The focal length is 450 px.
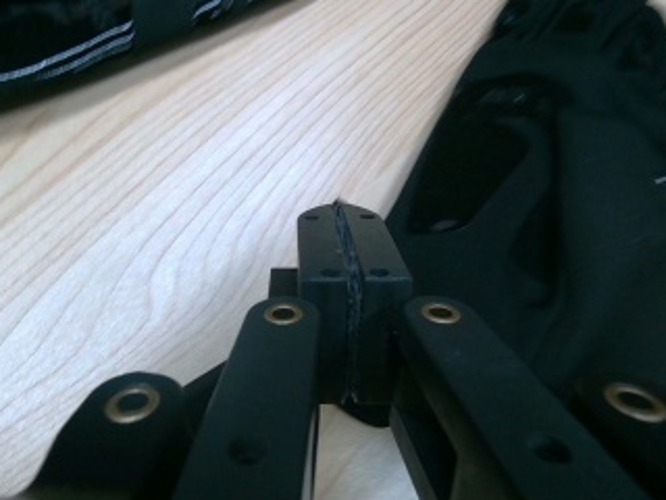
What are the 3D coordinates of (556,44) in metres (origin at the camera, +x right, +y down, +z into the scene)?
(0.090, -0.083, 0.187)

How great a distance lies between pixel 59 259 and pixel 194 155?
5.3 cm

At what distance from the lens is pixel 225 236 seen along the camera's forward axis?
0.14 metres

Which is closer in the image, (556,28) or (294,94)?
(294,94)

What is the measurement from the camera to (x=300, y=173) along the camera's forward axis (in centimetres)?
15.0

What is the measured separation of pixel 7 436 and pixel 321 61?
0.508 feet

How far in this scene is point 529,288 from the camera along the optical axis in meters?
0.14

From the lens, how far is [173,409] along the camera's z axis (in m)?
0.06

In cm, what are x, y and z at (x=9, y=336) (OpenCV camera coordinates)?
(-9.0, 2.4, 12.0)

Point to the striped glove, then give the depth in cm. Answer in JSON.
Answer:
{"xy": [17, 53], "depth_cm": 14.3}

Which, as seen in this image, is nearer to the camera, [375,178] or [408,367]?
[408,367]

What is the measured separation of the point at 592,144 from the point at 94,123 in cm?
17.9

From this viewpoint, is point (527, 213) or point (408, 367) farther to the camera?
point (527, 213)

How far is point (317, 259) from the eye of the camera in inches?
3.65

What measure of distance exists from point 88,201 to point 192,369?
0.209ft

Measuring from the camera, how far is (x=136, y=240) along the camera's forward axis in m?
0.14

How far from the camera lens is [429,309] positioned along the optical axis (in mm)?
80

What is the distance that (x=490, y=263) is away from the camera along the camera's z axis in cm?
14.4
